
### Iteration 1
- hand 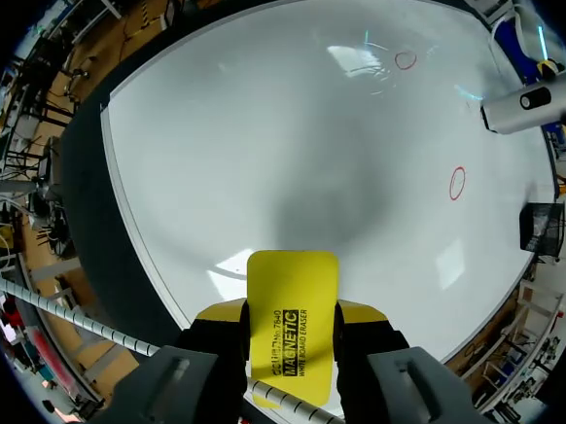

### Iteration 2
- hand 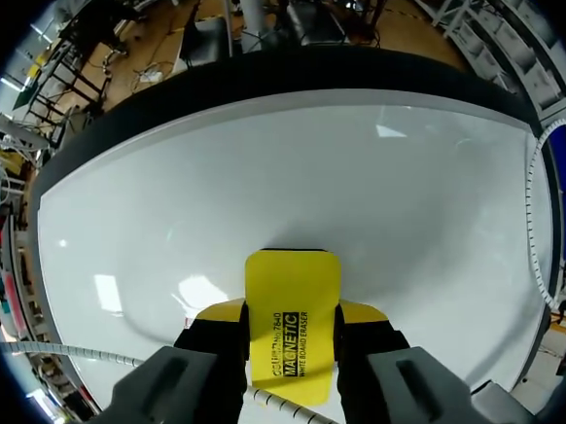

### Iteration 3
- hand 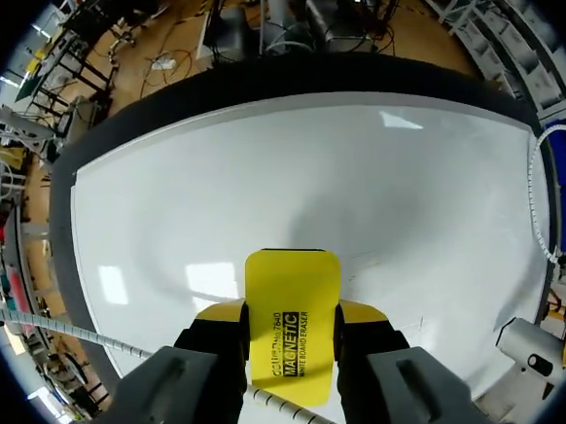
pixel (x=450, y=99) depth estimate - 16.1 centimetres
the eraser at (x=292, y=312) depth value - 8.7 centimetres
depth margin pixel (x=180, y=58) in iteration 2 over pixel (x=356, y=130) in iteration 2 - 52.7 centimetres
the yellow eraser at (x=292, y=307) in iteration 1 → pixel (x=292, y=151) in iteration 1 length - 12.7 centimetres
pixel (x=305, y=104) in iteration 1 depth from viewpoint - 17.1 centimetres
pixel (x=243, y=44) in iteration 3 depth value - 67.8 centimetres
